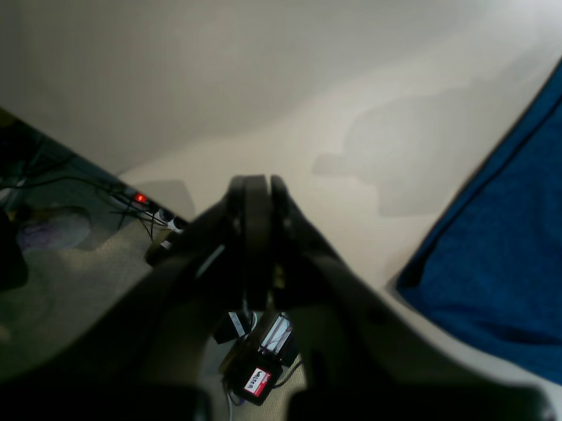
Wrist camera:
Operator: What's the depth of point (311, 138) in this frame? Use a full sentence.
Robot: Point (311, 138) appears at a camera distance of 0.177 meters.
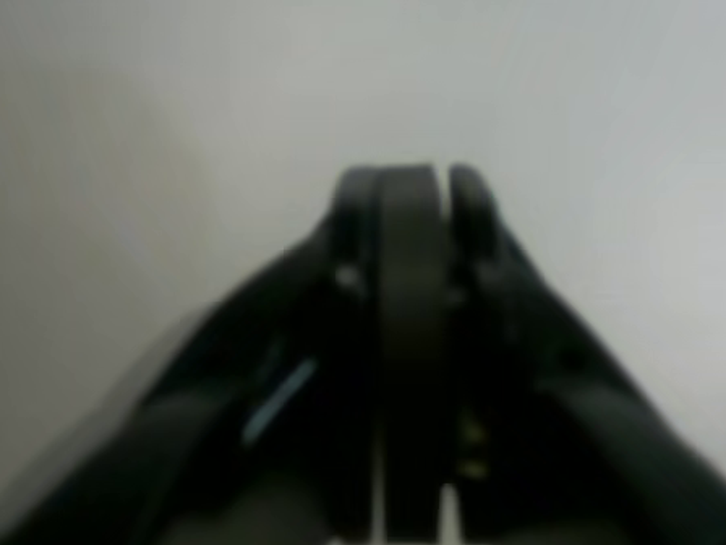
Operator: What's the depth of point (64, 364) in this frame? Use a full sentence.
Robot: Point (64, 364) appears at a camera distance of 0.160 meters.
